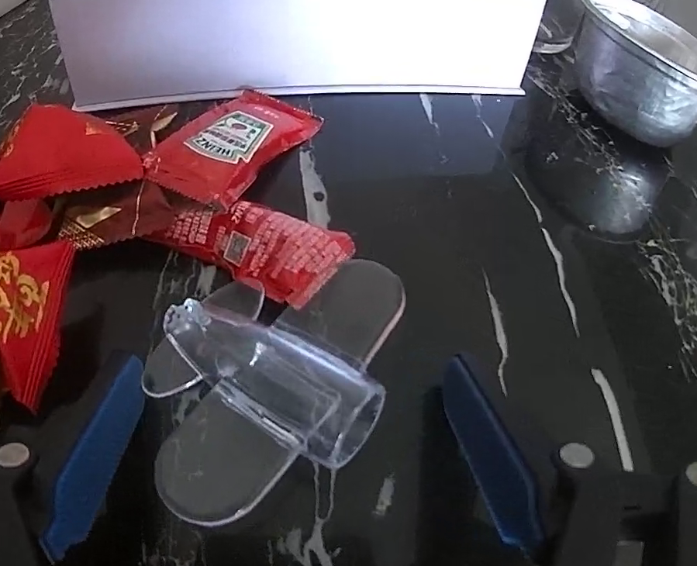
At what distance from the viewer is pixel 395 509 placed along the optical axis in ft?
0.358

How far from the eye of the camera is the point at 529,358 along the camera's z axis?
5.41 inches

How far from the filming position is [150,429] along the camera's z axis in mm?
113

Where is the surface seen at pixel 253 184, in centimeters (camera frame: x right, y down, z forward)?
(-3.4, -3.5, 16.7)

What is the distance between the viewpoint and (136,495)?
102mm

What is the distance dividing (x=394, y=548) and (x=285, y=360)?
5.4cm

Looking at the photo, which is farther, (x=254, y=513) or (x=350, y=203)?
(x=350, y=203)

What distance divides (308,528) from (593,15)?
9.47 inches

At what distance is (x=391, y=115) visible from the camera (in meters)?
0.199

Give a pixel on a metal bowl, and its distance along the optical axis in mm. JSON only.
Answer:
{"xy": [645, 80], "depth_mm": 177}

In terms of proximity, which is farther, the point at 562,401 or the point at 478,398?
the point at 562,401

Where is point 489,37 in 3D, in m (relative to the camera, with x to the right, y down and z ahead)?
(0.069, -0.111, 0.193)

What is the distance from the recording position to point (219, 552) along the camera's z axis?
9.8cm

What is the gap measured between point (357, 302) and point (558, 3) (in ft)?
0.727

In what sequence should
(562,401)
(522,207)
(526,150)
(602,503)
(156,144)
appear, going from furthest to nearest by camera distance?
(526,150)
(522,207)
(156,144)
(562,401)
(602,503)

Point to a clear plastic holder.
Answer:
(273,390)

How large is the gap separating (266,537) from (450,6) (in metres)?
0.204

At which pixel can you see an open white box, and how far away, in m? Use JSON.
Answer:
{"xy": [296, 41], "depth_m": 0.180}

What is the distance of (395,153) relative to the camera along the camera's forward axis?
184mm

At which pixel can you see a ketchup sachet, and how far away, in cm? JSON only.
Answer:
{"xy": [234, 150], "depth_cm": 15.2}

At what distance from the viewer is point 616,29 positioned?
0.170 meters
